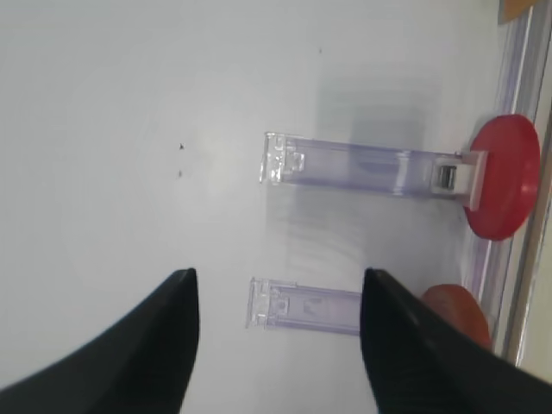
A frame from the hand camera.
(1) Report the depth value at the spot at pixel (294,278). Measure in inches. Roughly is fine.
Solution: 13 in
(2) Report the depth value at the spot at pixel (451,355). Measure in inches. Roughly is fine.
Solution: 3 in
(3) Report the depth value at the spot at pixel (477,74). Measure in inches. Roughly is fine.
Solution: 12 in
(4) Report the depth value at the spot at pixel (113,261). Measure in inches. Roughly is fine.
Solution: 13 in
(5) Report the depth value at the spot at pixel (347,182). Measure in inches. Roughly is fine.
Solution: 13 in
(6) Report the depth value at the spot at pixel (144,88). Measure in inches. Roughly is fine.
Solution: 12 in
